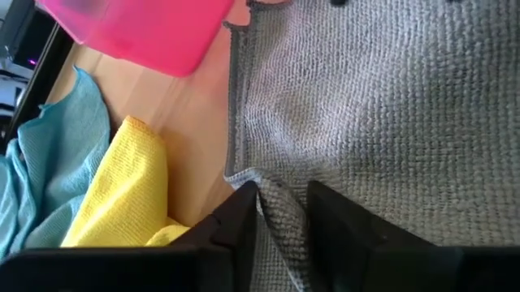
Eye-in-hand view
Estimate the vertical offset, in the gripper's own frame, from the end-effector axis to the yellow towel seen at (122, 219). [cm] Tell me briefly.
Answer:
Around 2.7 cm down, I think.
Along the approach axis only, how far from the fingertips to the blue towel seen at (49, 162), in cm? Tell me briefly.
Answer:
Roughly 14.4 cm ahead of the tips.
am i left of the blue towel seen at (49, 162)
Answer:
no
Before grasping the yellow towel seen at (122, 219), should you move the gripper right?
Answer:
no
How far forward is the yellow towel seen at (122, 219), measured from the fingertips along where the gripper points, in cm? Tell me briefly.
Answer:
2.0 cm forward.
